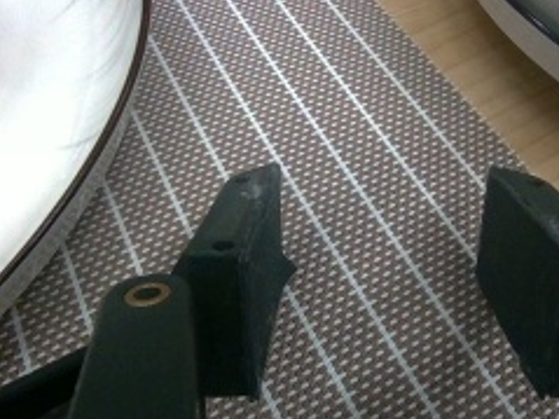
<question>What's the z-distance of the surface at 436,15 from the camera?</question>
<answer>The depth is 0.142m.</answer>
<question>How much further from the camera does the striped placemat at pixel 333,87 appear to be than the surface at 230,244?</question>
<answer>Approximately 0.061m.</answer>
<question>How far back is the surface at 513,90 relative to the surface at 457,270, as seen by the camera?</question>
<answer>Estimated 0.022m.</answer>
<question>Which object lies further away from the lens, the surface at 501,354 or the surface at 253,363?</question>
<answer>The surface at 501,354 is further away.</answer>
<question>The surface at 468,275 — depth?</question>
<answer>It's 0.104m away.</answer>
